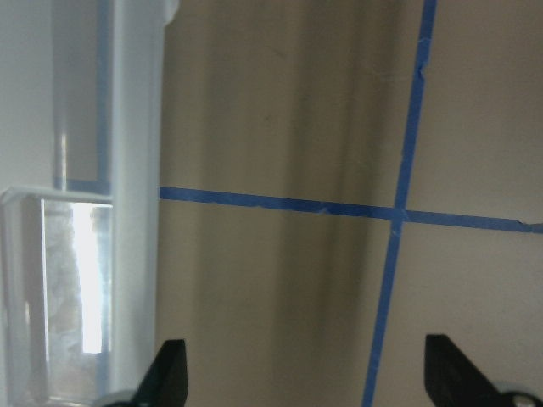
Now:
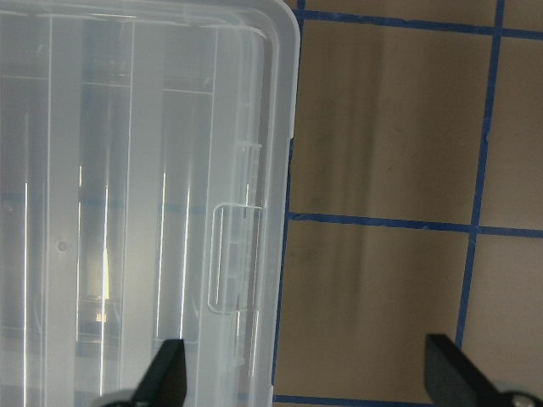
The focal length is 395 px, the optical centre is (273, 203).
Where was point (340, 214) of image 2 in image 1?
[193, 189]
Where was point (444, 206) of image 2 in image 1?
[353, 178]
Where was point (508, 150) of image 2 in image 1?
[456, 92]
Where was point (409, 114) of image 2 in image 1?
[299, 28]
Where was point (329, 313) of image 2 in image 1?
[182, 332]
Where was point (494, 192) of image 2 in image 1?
[431, 158]
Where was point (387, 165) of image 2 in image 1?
[264, 113]
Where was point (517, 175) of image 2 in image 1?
[469, 133]
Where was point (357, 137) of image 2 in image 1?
[216, 66]
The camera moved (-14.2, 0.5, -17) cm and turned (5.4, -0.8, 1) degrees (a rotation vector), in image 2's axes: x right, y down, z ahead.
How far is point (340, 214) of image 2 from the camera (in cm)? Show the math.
In image 1: (193, 189)
Lens distortion: small
Corrected for the turn = (193, 189) rotated by (-5.4, 0.8, -1) degrees = (199, 228)
Parallax in x = 199 - 340 = -141 px
Pixels from centre = 199 - 273 = -74 px
Depth = (focal length × move right - pixels from centre × move ahead) / parallax = (395 × (-14.2) - (-74) × (-17)) / (-141) = (-5609 - 1258) / (-141) = -6867 / (-141) = 48.7 cm
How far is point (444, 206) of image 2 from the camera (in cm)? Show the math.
In image 1: (353, 178)
Lens distortion: small
Corrected for the turn = (353, 178) rotated by (-5.4, 0.8, -1) degrees = (358, 214)
Parallax in x = 358 - 444 = -86 px
Pixels from centre = 358 - 273 = 85 px
Depth = (focal length × move right - pixels from centre × move ahead) / parallax = (395 × (-14.2) - 85 × (-17)) / (-86) = (-5609 - (-1445)) / (-86) = -4164 / (-86) = 48.4 cm
